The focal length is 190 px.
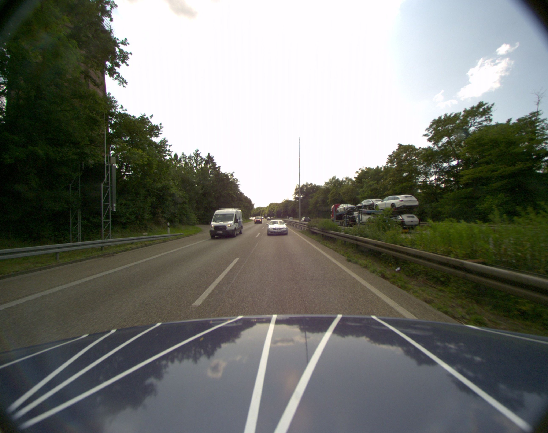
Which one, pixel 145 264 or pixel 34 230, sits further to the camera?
pixel 34 230

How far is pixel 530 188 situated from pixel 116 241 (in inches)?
1267

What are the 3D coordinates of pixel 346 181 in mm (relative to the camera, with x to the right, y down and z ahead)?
(23121, -11980, 62111)

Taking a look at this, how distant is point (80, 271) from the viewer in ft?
22.3

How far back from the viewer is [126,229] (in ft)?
49.7

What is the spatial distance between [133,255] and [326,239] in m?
10.7

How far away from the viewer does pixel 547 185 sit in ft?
50.7

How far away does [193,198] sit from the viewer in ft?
88.6

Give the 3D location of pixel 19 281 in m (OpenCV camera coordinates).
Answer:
(-7.84, 1.94, 5.91)

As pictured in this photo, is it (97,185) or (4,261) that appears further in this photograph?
(97,185)

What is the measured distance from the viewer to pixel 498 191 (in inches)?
698

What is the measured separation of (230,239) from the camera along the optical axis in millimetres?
15385

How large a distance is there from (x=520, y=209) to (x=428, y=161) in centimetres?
1087

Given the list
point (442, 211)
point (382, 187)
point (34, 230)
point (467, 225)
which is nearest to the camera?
point (34, 230)

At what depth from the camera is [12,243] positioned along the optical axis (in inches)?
343

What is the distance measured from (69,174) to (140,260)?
243 inches

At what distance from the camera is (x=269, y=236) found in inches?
657

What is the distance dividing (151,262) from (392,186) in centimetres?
3351

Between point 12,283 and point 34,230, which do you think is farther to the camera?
point 34,230

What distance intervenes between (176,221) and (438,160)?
1313 inches

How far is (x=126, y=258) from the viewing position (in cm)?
895

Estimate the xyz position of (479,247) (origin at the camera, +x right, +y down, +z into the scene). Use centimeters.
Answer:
(380, 53, 358)

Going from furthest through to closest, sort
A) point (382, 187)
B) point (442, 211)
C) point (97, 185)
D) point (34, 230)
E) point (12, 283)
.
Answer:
point (382, 187)
point (442, 211)
point (97, 185)
point (34, 230)
point (12, 283)
